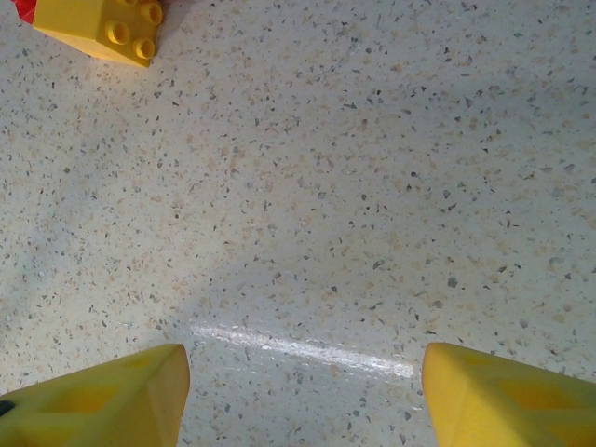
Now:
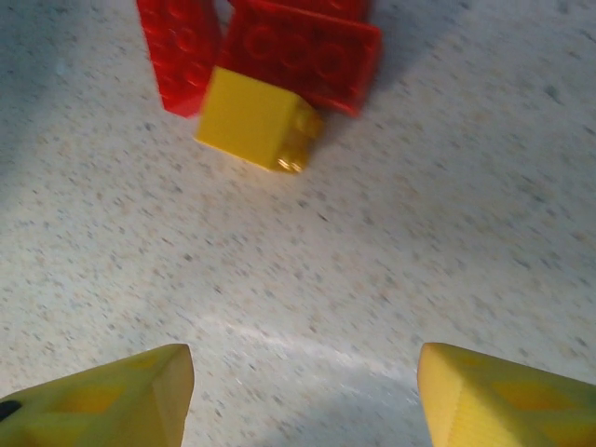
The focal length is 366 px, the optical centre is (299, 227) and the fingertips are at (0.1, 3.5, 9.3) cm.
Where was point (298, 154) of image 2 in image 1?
[145, 43]
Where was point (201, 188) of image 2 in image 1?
[73, 100]
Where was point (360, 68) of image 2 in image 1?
out of view
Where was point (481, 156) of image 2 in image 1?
[301, 11]
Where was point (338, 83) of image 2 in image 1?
out of view
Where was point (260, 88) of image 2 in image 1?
out of view
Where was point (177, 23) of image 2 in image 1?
out of view
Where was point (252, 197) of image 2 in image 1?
[116, 99]
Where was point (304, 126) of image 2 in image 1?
[134, 3]
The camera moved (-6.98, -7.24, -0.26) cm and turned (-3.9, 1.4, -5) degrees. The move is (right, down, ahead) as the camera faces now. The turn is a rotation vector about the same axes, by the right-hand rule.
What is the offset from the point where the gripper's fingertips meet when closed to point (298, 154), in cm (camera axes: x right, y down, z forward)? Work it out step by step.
Match in image 1: (145, 43)
Lens distortion: small
With the camera's turn undone = (145, 43) rotated by (3.9, -1.4, 5) degrees = (147, -6)
Shift in y = -6 - 154 = -160 px
Pixels from centre = -6 - 227 = -233 px
Depth = (focal length * move down - pixels from centre * move ahead) / shift = (366 * (-7.24) - (-233) * (-0.26)) / (-160) = (-2649.84 - 60.58) / (-160) = -2710.42 / (-160) = 16.9 cm
Right of the camera = (x - centre x) * depth / focal length = (298 - 299) * 16.9 / 366 = 0.0 cm
Down from the camera = (y - centre y) * depth / focal length = (154 - 227) * 16.9 / 366 = -3.4 cm
From the fingertips = (right, down, depth) - fingertips = (0.0, -3.4, 16.9) - (0.1, 3.5, 9.3) = (-0.1, -6.9, 7.6) cm
If I closed now, would that point be between the fingertips? no
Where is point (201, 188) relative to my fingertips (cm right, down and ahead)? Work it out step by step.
Match in image 1: (73, 100)
Lens distortion: small
With the camera's turn undone = (73, 100) rotated by (3.9, -1.4, 5) degrees = (67, 48)
Shift in y = 48 - 188 = -140 px
Pixels from centre = 48 - 227 = -179 px
Depth = (focal length * move down - pixels from centre * move ahead) / shift = (366 * (-7.24) - (-179) * (-0.26)) / (-140) = (-2649.84 - 46.54) / (-140) = -2696.38 / (-140) = 19.3 cm
Right of the camera = (x - centre x) * depth / focal length = (201 - 299) * 19.3 / 366 = -5.2 cm
Down from the camera = (y - centre y) * depth / focal length = (188 - 227) * 19.3 / 366 = -2.1 cm
From the fingertips = (right, down, depth) - fingertips = (-5.2, -2.1, 19.3) - (0.1, 3.5, 9.3) = (-5.3, -5.6, 10.0) cm
If I closed now, would that point be between the fingertips? no
